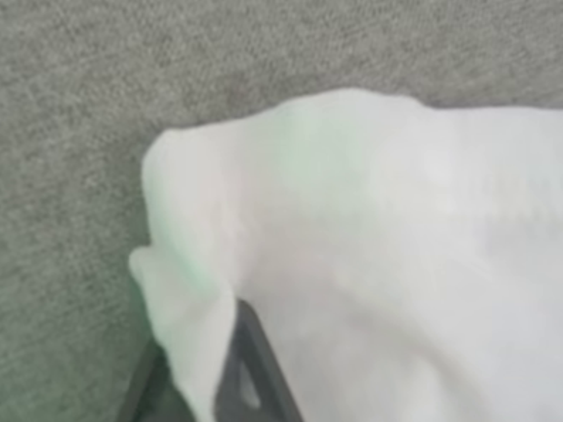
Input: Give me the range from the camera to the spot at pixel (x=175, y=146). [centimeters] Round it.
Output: 10
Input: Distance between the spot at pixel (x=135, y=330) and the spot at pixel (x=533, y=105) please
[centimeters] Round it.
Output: 8
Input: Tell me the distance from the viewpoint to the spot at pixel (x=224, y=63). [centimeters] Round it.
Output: 10
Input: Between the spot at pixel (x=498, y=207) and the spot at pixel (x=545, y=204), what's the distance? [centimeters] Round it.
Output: 1
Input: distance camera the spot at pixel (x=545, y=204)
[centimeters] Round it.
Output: 12
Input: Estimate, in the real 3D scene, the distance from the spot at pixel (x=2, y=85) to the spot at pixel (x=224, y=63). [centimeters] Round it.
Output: 3
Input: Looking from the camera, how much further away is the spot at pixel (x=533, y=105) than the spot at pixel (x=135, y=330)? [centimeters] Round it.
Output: 4
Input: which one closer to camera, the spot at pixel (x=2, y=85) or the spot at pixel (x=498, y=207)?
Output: spot at pixel (x=2, y=85)
